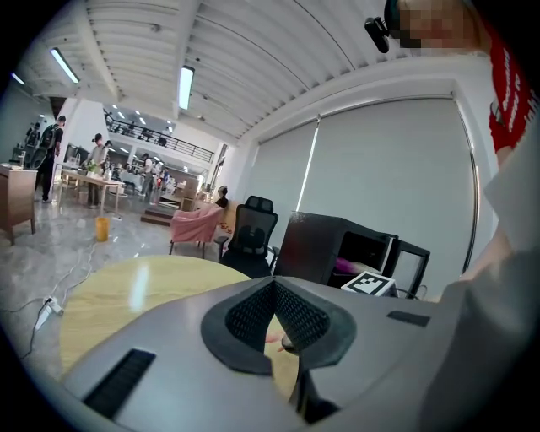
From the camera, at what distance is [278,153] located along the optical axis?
7.378 ft

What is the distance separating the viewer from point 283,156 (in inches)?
82.84

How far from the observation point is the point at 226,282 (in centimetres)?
42.4

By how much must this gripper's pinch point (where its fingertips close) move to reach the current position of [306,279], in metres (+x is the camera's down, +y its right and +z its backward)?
(0.184, 0.117, -0.313)

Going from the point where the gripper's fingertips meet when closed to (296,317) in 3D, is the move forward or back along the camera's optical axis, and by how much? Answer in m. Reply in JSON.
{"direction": "back", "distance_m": 0.036}

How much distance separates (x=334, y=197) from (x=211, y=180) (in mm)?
3912

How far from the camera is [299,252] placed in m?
0.513

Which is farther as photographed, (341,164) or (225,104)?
(225,104)

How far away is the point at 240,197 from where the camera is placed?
2934mm

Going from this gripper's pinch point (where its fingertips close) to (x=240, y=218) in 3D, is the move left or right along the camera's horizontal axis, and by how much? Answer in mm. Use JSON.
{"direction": "left", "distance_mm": 392}

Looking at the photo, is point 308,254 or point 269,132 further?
point 269,132

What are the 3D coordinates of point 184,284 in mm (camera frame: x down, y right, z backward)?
(224, -277, -328)

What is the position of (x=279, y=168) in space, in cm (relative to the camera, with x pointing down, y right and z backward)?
(-79.4, 13.5, -213.4)

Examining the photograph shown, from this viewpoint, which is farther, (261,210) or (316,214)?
(261,210)

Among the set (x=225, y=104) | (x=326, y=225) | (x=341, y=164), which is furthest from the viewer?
(x=225, y=104)

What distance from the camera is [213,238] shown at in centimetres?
182.1

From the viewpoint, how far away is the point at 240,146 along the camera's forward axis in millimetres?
3359

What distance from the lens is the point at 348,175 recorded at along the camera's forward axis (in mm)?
1177

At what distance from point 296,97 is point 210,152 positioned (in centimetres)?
355.3

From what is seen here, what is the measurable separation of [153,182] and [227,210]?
9.838 feet

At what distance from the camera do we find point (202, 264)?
473mm

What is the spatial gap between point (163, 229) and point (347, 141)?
3519 mm

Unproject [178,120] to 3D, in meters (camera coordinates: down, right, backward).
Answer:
(-2.463, -2.443, -2.444)

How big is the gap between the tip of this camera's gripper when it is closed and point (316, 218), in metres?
0.395

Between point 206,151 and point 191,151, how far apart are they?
1.762 feet

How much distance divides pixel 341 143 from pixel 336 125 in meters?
0.331

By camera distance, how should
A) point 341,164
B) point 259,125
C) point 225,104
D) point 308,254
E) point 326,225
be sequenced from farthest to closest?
1. point 259,125
2. point 225,104
3. point 341,164
4. point 308,254
5. point 326,225
